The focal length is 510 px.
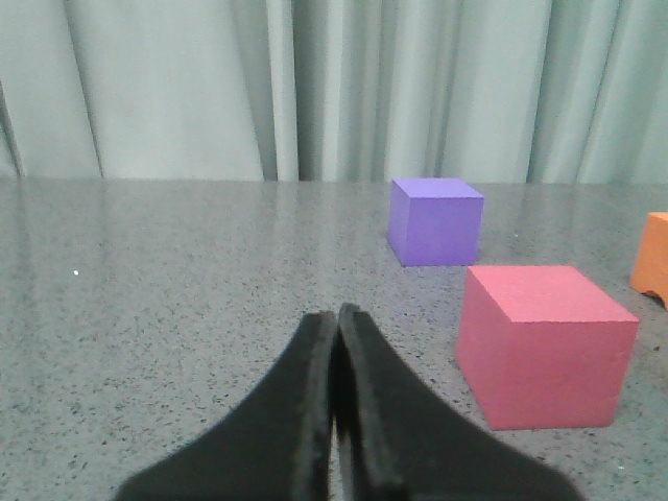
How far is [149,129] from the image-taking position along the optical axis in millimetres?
626

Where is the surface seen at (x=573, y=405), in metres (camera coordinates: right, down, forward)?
(0.112, 0.084, 0.242)

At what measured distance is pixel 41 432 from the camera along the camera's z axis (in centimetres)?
23.2

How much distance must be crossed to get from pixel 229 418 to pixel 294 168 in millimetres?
602

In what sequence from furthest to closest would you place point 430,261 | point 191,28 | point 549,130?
point 549,130
point 191,28
point 430,261

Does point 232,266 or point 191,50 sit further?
point 191,50

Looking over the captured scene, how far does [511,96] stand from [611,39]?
13.8 centimetres

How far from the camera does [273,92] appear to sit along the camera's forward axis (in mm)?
631

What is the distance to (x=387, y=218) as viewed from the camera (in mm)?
530

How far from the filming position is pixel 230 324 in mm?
324

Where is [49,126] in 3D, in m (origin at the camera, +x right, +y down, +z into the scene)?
(-0.333, -0.117, 0.603)

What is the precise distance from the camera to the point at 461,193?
411 millimetres

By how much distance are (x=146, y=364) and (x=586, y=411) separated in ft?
0.739

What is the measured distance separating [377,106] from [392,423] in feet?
2.063

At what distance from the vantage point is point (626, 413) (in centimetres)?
25.8

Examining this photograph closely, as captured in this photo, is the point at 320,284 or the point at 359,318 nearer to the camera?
the point at 359,318

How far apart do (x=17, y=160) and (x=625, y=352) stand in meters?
0.654

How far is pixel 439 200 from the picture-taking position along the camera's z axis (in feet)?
1.311

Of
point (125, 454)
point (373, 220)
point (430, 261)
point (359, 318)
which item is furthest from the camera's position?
point (373, 220)

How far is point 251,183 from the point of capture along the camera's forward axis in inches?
25.24

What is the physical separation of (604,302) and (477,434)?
20.6 cm

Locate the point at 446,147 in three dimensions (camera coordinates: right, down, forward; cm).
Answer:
(15.3, -10.9, 70.2)

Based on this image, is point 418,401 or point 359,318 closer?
point 418,401
